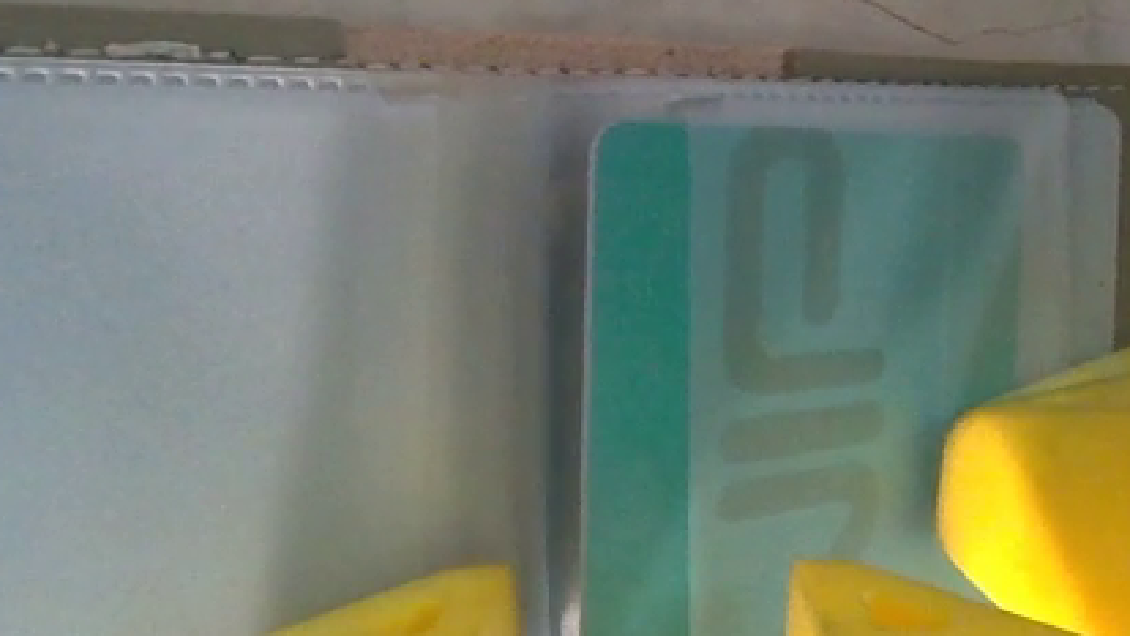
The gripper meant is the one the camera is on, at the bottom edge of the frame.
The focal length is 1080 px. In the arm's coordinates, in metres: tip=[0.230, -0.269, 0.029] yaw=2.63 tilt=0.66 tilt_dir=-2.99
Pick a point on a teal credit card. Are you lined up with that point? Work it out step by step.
Teal credit card: at (836, 348)
Going straight down, the gripper lands at: (651, 619)
Error right in the picture: about 0.020 m
Error up in the picture: about 0.022 m
Picture right, in the arm's axes = (cos(yaw), sin(yaw)) = (cos(2.63), sin(2.63)) = (-0.872, 0.490)
Picture up, in the arm's axes = (-sin(yaw), cos(yaw)) = (-0.490, -0.872)
Move = error right * picture right + error up * picture up = 0.020 * (-0.872, 0.490) + 0.022 * (-0.490, -0.872) = (-0.028, -0.009) m
Goal = tip + move = (0.230, -0.269) + (-0.028, -0.009) = (0.202, -0.278) m
Distance to move = sqrt((-0.028)^2 + (-0.009)^2) = 0.029 m
Lined up (within 0.02 m)? 0.029 >= 0.02, so no
